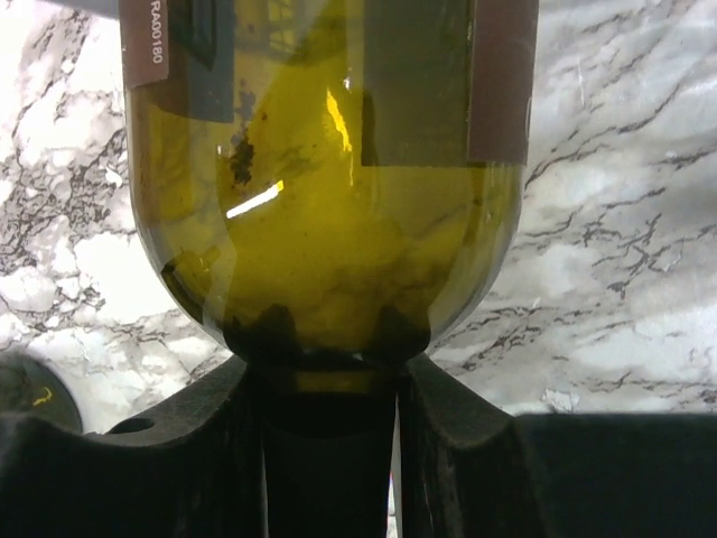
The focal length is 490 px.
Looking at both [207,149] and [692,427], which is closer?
[692,427]

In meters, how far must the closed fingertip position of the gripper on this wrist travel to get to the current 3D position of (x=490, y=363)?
0.057

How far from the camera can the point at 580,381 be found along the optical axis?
0.160 m

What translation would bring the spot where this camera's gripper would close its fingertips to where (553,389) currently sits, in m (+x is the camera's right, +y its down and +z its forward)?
(0.072, 0.021, 0.014)

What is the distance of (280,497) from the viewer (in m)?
0.103

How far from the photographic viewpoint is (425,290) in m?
0.082

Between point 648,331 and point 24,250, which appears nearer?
point 648,331

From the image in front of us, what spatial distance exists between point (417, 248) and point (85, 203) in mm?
185

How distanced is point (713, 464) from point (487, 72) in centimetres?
5.8

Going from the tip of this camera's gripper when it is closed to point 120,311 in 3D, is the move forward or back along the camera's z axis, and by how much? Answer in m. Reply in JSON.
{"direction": "forward", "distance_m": 0.067}

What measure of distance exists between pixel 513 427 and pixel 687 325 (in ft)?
0.446

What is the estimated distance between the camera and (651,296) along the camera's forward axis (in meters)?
0.147

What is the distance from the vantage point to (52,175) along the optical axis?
0.211 meters

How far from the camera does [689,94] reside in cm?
13.2

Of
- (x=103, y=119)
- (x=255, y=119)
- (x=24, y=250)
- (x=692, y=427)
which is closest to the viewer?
(x=692, y=427)

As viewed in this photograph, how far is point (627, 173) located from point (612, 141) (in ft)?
0.034

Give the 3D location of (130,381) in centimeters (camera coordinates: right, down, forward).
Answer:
(-10.7, 5.3, 22.5)

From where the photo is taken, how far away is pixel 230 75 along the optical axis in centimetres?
7.1

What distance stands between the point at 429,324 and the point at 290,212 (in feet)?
0.106

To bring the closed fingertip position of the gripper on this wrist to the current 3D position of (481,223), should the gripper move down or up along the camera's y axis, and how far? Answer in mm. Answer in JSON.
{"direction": "up", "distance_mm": 27}

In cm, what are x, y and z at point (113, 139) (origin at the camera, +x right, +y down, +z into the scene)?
(-9.9, -5.3, 19.6)

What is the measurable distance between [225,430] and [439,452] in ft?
0.118

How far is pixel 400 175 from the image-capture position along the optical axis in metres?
0.073

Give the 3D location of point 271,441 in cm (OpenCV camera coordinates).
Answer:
(-1.8, 3.6, 10.2)

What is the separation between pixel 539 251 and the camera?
0.506ft

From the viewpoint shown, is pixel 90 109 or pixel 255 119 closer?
pixel 255 119

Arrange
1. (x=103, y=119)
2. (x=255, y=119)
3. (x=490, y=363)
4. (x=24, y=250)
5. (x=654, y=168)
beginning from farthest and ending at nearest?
1. (x=24, y=250)
2. (x=103, y=119)
3. (x=490, y=363)
4. (x=654, y=168)
5. (x=255, y=119)
